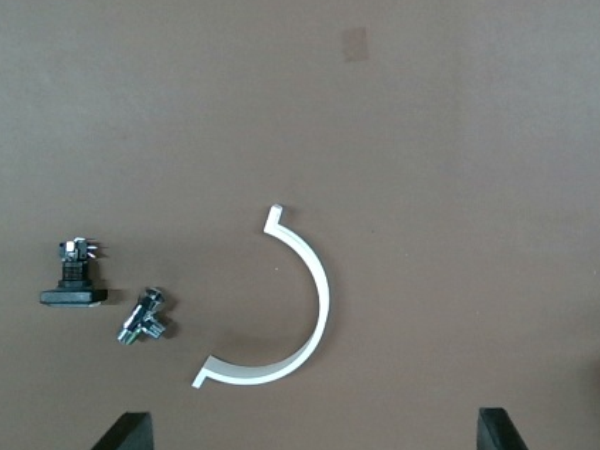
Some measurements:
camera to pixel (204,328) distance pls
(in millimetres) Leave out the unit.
557
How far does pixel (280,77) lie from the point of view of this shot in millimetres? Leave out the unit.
513
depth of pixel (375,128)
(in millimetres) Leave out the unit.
509
